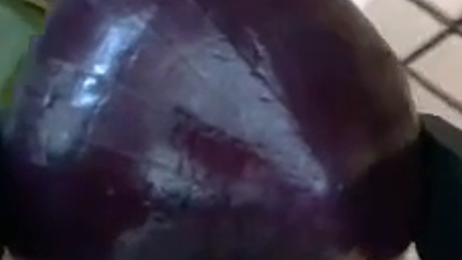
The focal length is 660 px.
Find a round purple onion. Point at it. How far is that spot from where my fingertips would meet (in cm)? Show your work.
Where the fingertips would meet: at (208, 148), depth ≈ 11.0 cm
Round purple onion: at (211, 159), depth ≈ 8.1 cm
Forward = object depth - fingertip depth = 8.1 - 11.0 = -2.9 cm
Right of the fingertips ≈ -0.2 cm
Down from the fingertips ≈ -0.3 cm
Straight-line distance = √(forward² + right² + down²) = √((-2.9)² + (-0.2)² + (-0.3)²) = 2.9 cm
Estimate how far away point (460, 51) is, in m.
0.201
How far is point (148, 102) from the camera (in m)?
0.083
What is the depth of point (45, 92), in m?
0.090
